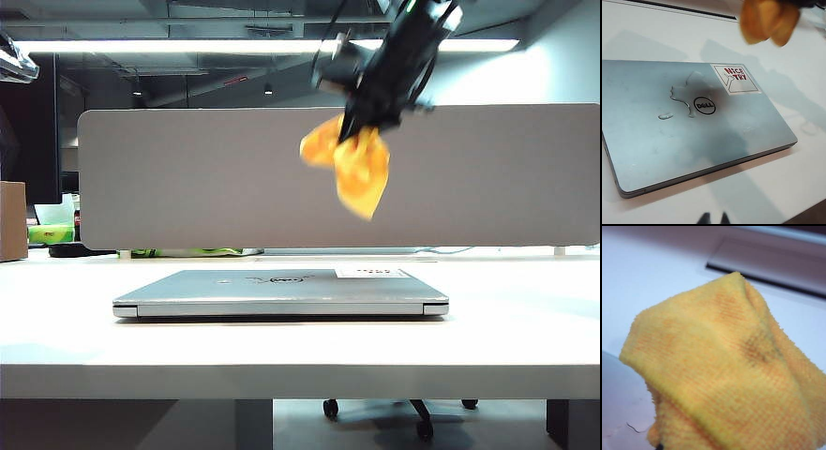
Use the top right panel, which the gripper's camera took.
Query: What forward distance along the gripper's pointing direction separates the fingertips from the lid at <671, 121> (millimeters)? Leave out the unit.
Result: 256
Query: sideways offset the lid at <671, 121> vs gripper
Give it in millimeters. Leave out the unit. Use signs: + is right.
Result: -96
